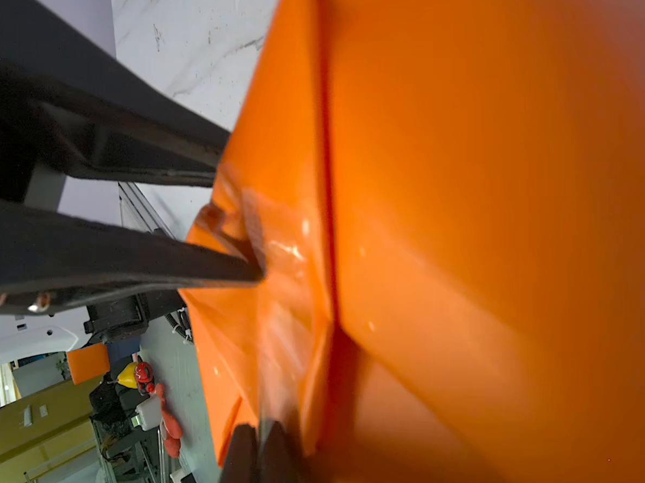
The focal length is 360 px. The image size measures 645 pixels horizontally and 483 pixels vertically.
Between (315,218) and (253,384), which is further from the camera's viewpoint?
(253,384)

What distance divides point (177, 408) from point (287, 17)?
78.6 centimetres

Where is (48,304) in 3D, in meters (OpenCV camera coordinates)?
(-0.082, 0.018, 0.096)

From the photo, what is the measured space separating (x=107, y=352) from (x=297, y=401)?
2.817 feet

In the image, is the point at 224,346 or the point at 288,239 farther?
the point at 224,346

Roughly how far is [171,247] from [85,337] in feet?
1.263

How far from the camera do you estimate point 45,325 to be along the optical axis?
12.82 inches

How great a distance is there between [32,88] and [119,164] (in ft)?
0.133

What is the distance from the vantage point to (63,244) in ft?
0.210

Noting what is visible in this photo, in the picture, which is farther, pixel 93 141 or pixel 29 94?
pixel 93 141

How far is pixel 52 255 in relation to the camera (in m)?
0.063

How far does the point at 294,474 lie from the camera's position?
75 mm

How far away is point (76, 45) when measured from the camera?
2.72 inches

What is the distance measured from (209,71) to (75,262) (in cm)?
30.7

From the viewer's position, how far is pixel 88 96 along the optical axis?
2.76 inches

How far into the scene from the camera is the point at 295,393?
0.256 ft

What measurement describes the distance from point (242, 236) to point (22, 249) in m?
0.046

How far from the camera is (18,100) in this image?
0.238ft

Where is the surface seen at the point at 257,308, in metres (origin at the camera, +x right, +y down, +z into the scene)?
(-0.018, 0.016, 0.093)

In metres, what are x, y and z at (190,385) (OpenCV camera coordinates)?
(-0.230, 0.233, 0.600)

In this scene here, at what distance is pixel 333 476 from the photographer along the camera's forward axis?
0.242 feet
